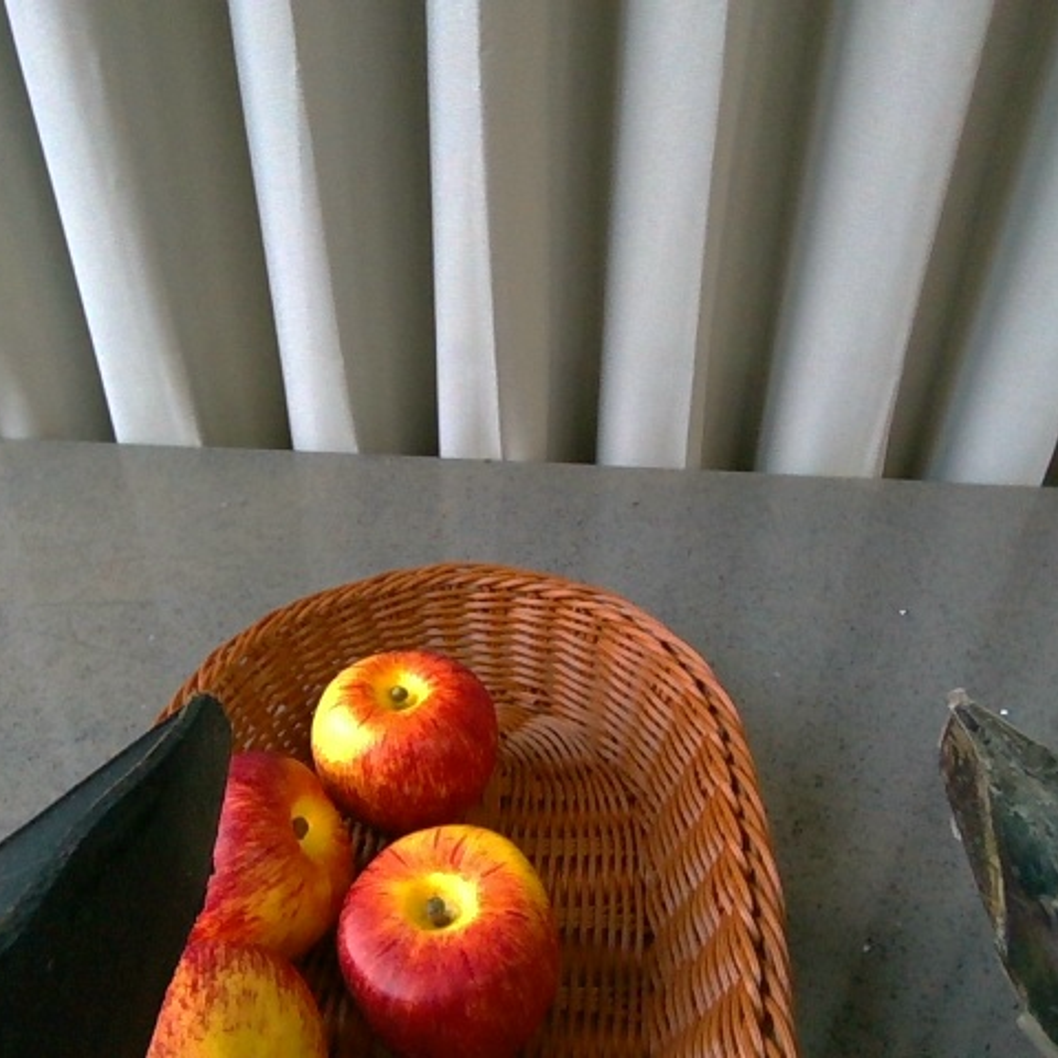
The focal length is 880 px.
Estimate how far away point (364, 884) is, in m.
0.28
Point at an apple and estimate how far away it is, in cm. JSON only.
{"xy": [446, 931], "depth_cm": 26.1}
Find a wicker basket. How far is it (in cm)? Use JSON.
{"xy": [622, 783], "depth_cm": 38.8}
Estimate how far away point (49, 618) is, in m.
0.53
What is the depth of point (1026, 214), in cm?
56.8
